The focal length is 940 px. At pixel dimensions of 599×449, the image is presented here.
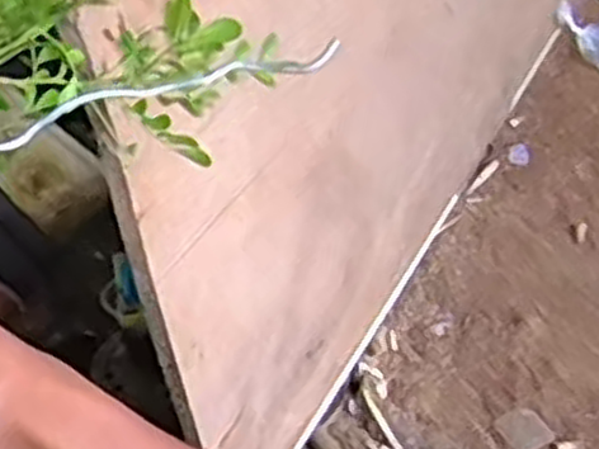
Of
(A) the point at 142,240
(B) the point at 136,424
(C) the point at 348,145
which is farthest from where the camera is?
(C) the point at 348,145

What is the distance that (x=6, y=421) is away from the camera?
342 millimetres

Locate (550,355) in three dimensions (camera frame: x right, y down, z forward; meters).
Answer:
(0.296, 0.156, 1.117)

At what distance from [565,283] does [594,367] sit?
4.93 inches

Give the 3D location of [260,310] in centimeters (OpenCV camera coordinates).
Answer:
(-3.5, 7.8, 85.3)

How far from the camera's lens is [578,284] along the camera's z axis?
119.0 centimetres

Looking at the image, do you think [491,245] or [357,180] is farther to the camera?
[491,245]

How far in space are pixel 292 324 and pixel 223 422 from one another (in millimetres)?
137

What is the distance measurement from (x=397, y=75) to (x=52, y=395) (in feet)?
2.356

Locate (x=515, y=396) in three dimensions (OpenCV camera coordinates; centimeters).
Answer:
(25.1, 20.0, 109.2)

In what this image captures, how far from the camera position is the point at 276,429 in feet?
3.095

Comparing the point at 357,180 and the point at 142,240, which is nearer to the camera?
the point at 142,240

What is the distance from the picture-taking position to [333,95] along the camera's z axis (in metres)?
0.876

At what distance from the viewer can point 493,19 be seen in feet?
4.233

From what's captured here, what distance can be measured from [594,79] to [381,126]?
68.4cm

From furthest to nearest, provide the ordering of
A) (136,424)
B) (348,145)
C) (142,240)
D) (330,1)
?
(348,145)
(330,1)
(142,240)
(136,424)

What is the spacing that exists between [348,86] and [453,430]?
426 mm

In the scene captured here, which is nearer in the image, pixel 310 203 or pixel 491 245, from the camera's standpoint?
pixel 310 203

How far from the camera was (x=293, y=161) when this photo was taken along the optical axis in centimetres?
82.6

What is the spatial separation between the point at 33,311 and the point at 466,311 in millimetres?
534

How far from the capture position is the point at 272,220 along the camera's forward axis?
81.9 cm

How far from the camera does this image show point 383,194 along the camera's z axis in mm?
1058

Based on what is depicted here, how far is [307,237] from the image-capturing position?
2.981 ft
